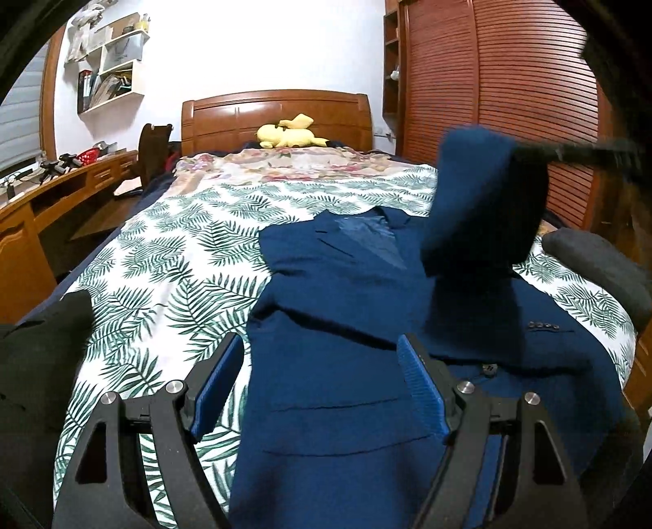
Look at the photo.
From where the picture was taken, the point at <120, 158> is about 116.4 cm away.
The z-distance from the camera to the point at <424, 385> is 7.7 cm.
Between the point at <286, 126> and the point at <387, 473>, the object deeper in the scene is the point at <286, 126>.
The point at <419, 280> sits 35.8 cm from the camera.
